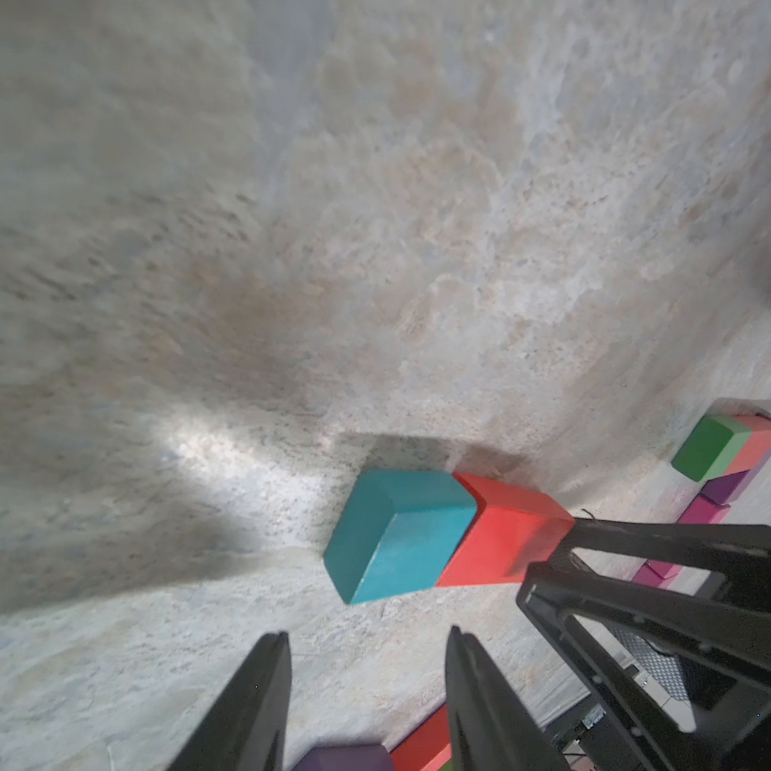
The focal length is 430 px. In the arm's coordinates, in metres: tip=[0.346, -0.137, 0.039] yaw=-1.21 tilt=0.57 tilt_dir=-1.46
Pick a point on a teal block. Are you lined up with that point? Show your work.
Teal block: at (407, 515)
Spot straight below the gripper: (340, 596)
Gap right in the image ≈ 0.016 m
Gap up in the image ≈ 0.021 m
Image right, in the arm's axes = (cos(yaw), sin(yaw)) = (cos(-1.21), sin(-1.21)) = (0.353, -0.936)
Image up, in the arm's axes = (-sin(yaw), cos(yaw)) = (0.936, 0.353)
Move = gap right × image right + gap up × image up = 0.016 × (0.353, -0.936) + 0.021 × (0.936, 0.353) = (0.025, -0.008) m
New position = tip + move = (0.346, -0.137) + (0.025, -0.008) = (0.371, -0.145) m
Distance to move = √(0.025² + (-0.008)²) = 0.026 m
Lined up (within 0.02 m)? 0.026 ≥ 0.02, so no
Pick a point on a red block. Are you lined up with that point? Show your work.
Red block: at (518, 528)
Spot straight below the gripper: (340, 596)
Gap right in the image ≈ 0.058 m
Gap up in the image ≈ -0.007 m, ignoring height (the point only appears above the landing spot because of the viewpoint)
Image right, in the arm's axes = (cos(yaw), sin(yaw)) = (cos(-1.21), sin(-1.21)) = (0.353, -0.936)
Image up, in the arm's axes = (-sin(yaw), cos(yaw)) = (0.936, 0.353)
Move = gap right × image right + gap up × image up = 0.058 × (0.353, -0.936) + (-0.007) × (0.936, 0.353) = (0.014, -0.057) m
New position = tip + move = (0.346, -0.137) + (0.014, -0.057) = (0.360, -0.194) m
Distance to move = √(0.014² + (-0.057)²) = 0.059 m
Lined up (within 0.02 m)? 0.059 ≥ 0.02, so no
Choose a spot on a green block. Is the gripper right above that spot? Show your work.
Green block: at (707, 453)
Spot straight below the gripper: (340, 596)
Gap right in the image ≈ 0.202 m
Gap up in the image ≈ -0.045 m, ignoring height (the point only appears above the landing spot because of the viewpoint)
Image right, in the arm's axes = (cos(yaw), sin(yaw)) = (cos(-1.21), sin(-1.21)) = (0.353, -0.936)
Image up, in the arm's axes = (-sin(yaw), cos(yaw)) = (0.936, 0.353)
Move = gap right × image right + gap up × image up = 0.202 × (0.353, -0.936) + (-0.045) × (0.936, 0.353) = (0.029, -0.205) m
New position = tip + move = (0.346, -0.137) + (0.029, -0.205) = (0.375, -0.342) m
Distance to move = √(0.029² + (-0.205)²) = 0.207 m
Lined up (within 0.02 m)? 0.207 ≥ 0.02, so no
